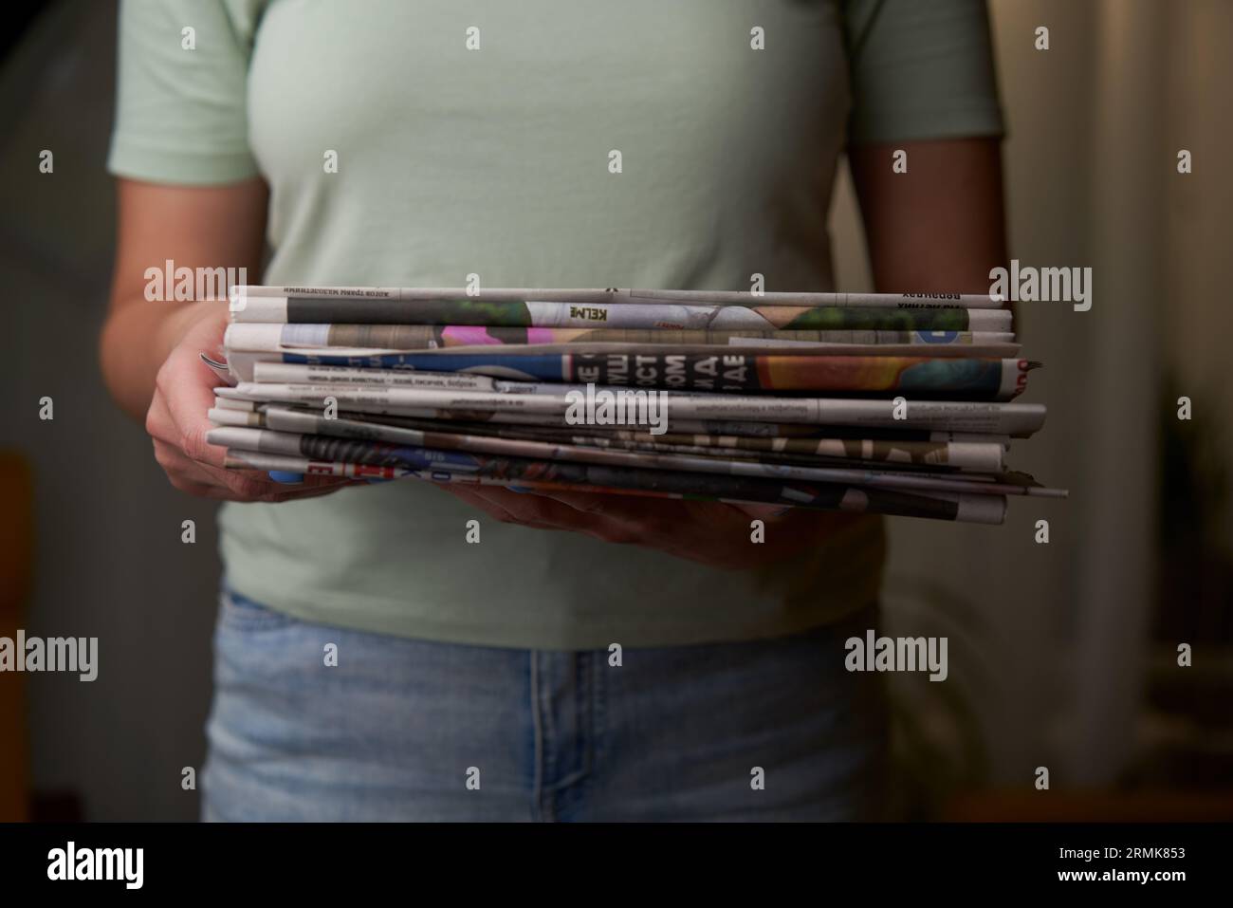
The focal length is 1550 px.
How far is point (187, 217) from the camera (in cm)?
89.8
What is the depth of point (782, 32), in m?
0.827
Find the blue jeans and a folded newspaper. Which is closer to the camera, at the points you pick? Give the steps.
Blue jeans: at (534, 731), depth ≈ 84.7 cm
Folded newspaper: at (635, 391), depth ≈ 66.4 cm
Depths: 66.4 < 84.7
Closer to the camera: folded newspaper
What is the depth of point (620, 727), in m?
0.855
